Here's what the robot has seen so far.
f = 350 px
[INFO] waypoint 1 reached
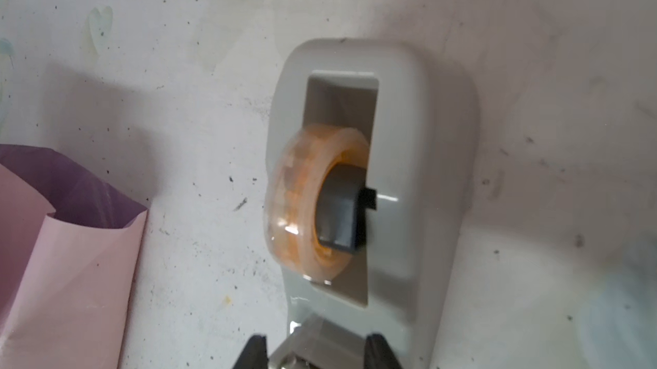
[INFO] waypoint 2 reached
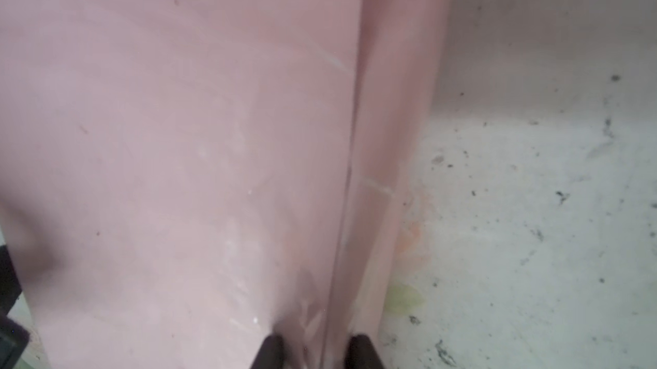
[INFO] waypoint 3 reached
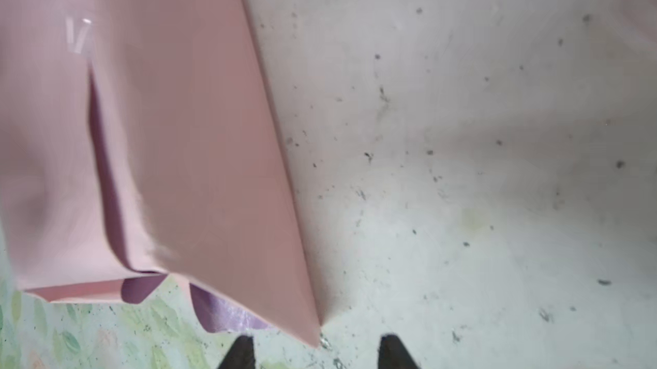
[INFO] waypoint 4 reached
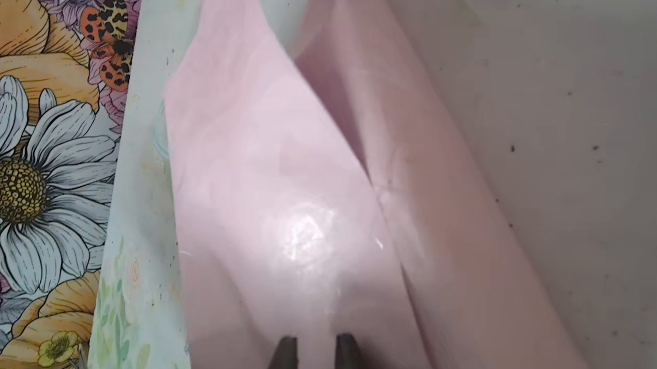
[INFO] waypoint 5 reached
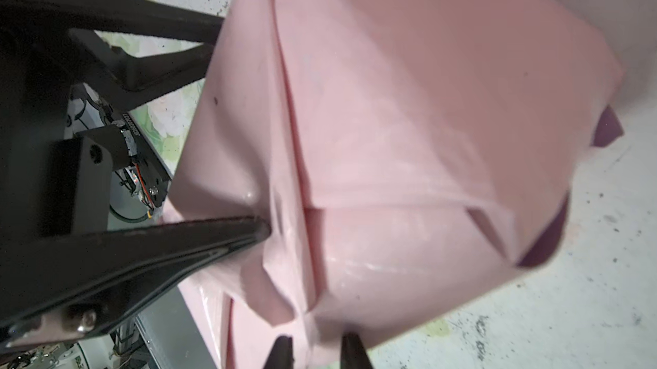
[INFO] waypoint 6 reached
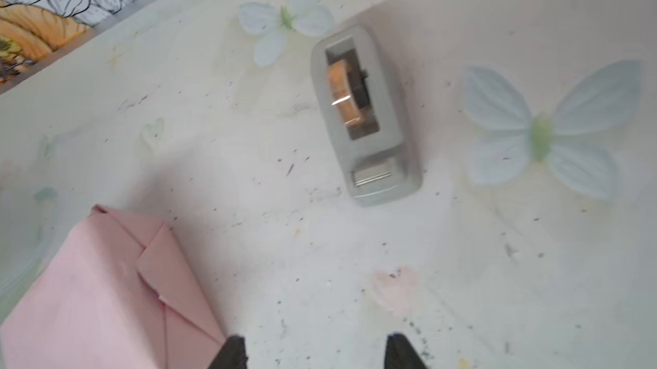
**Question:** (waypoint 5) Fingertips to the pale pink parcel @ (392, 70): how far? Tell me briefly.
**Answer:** The fingertips are 7.5 centimeters from the pale pink parcel @ (392, 70).

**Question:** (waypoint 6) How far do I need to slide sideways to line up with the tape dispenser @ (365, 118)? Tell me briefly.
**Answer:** Looks like 3.8 centimeters to the right.

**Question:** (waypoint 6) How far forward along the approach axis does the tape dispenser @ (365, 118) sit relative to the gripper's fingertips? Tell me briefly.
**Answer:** Something like 16.8 centimeters.

